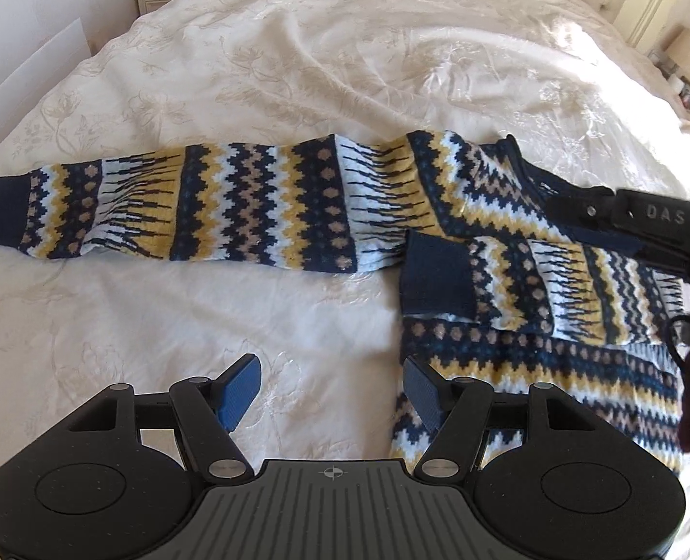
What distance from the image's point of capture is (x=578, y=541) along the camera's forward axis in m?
0.036

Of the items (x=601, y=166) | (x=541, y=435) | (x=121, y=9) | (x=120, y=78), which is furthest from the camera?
(x=121, y=9)

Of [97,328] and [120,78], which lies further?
[120,78]

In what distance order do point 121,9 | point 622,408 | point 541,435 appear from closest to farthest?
point 541,435 → point 622,408 → point 121,9

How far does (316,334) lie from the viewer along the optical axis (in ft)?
0.862

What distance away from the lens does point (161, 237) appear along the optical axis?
10.25 inches

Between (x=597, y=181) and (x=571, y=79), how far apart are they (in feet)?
1.189

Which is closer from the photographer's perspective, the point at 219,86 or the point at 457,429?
the point at 457,429

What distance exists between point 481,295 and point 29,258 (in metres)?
0.397

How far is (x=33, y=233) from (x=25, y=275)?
41 mm

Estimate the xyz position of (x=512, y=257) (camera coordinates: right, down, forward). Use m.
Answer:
(0.161, -0.022, 0.319)

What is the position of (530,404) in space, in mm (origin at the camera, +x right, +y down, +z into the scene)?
(49, 33, 82)

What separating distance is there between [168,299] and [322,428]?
0.482ft

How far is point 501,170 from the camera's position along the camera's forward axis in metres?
0.357

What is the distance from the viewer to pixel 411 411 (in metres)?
0.237

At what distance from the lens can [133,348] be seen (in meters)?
0.224

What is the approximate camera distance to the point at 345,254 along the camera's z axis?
286mm

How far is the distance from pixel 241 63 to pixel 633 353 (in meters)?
0.591

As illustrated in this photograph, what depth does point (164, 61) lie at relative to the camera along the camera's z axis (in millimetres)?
347

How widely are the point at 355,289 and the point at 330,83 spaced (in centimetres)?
25.8

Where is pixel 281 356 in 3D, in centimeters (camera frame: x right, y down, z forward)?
(-4.5, 5.4, 25.1)

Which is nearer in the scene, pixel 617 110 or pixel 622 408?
pixel 622 408

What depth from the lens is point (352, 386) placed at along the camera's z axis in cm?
25.1
